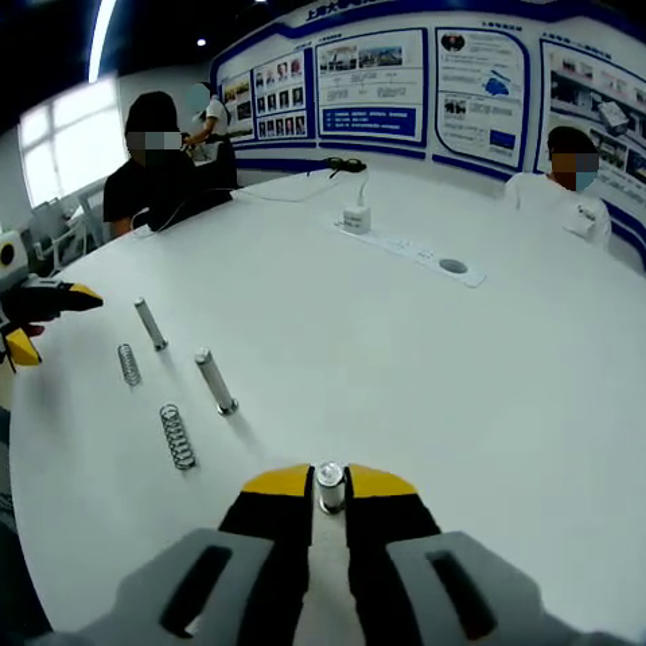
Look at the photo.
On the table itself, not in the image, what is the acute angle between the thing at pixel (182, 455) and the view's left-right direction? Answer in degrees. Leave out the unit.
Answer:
56
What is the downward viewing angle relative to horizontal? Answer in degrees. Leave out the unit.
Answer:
40
